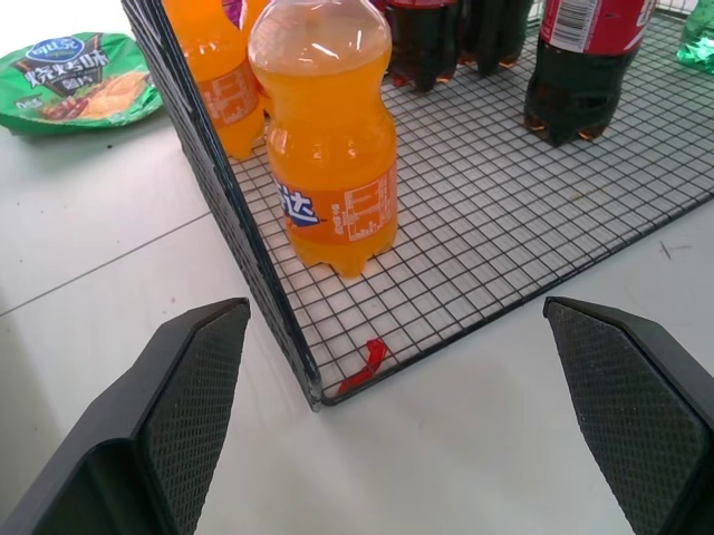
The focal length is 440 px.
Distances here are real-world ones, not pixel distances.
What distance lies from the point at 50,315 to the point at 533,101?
334 mm

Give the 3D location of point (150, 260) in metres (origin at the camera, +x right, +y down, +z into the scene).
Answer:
(-0.126, -0.006, 0.269)

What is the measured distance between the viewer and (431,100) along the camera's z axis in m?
0.363

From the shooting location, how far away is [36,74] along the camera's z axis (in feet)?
1.274

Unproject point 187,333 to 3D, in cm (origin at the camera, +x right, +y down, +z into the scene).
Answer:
(-2.9, 1.1, 7.7)

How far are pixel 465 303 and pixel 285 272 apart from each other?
102 mm

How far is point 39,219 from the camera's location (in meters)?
0.303

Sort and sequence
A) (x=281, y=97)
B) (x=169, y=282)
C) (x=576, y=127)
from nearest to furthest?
(x=281, y=97), (x=169, y=282), (x=576, y=127)

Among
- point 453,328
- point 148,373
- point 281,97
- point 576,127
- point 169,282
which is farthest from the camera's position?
point 576,127

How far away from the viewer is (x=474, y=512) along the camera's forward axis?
0.164m

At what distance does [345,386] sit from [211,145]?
0.128 m

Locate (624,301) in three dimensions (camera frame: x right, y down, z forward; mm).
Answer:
(134, 16, 219)

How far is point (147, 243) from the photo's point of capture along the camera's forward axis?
0.913 feet

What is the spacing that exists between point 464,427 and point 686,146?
260mm

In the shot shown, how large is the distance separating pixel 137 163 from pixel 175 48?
253 millimetres

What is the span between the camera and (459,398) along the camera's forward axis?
194 millimetres

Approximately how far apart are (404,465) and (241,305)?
114mm

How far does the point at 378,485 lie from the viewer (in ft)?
0.570

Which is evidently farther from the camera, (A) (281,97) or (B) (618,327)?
(A) (281,97)

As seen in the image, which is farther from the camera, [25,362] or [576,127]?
[576,127]

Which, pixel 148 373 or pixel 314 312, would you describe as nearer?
pixel 148 373

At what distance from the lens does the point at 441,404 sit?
0.194 metres

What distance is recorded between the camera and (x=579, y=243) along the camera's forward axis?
0.812 ft
